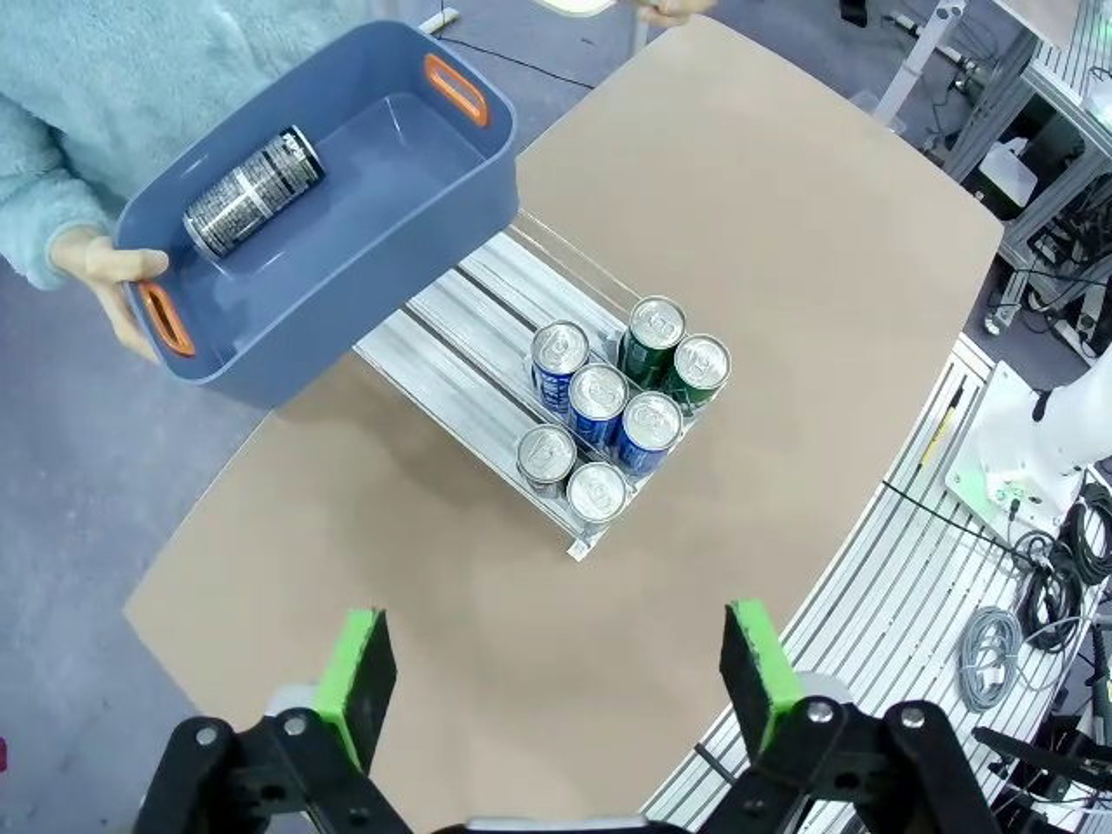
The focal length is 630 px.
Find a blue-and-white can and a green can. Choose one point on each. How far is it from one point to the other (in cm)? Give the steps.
Blue-and-white can: pixel (600, 390), depth ~ 53.1 cm
Green can: pixel (657, 322), depth ~ 54.9 cm
Offset in the image plane ~ 8.1 cm
Depth offset = 54.9 - 53.1 = 1.8 cm
Distance = sqrt(offset in the image plane**2 + depth offset**2) = sqrt(8.1**2 + 1.8**2) = 8.3 cm
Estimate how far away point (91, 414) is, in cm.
157.8
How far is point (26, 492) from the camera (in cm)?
150.3
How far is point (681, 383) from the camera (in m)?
0.54
